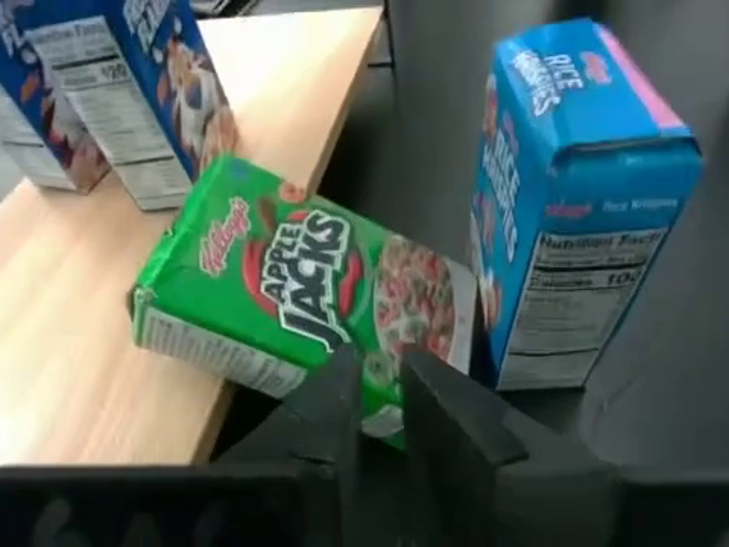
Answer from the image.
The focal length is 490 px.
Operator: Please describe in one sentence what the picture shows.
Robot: Several cereal boxes appear in front of a dark gripper, with a green one tilted over the edge of a light wooden surface, a blue one standing on a dark surface to the right, and others at the upper left.
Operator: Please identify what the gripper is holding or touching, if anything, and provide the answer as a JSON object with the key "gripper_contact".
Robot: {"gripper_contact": "green Apple Jacks cereal box"}
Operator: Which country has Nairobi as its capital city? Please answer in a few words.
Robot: Kenya
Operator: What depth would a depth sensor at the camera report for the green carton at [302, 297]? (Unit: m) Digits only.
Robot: 0.167
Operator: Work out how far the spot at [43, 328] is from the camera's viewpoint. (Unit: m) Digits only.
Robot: 0.222
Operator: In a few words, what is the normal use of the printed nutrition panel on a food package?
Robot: Informing consumers about nutritional content
